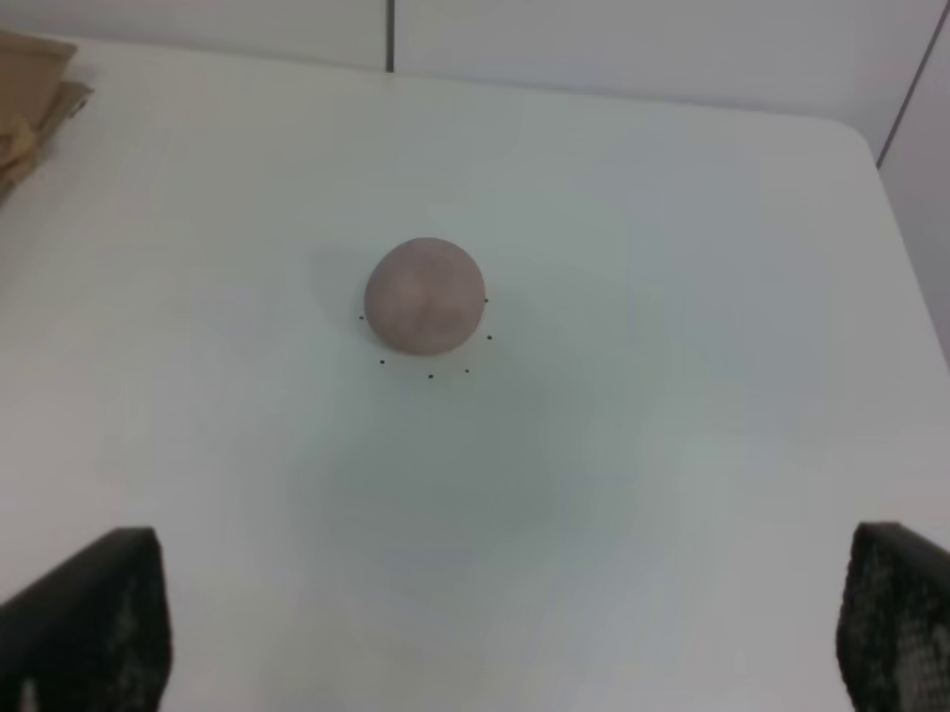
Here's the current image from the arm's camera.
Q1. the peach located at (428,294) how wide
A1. I'd put it at 6.4 cm.

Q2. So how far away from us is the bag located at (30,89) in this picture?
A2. 57.6 cm, roughly.

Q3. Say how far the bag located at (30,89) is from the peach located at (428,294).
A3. Approximately 30.5 cm.

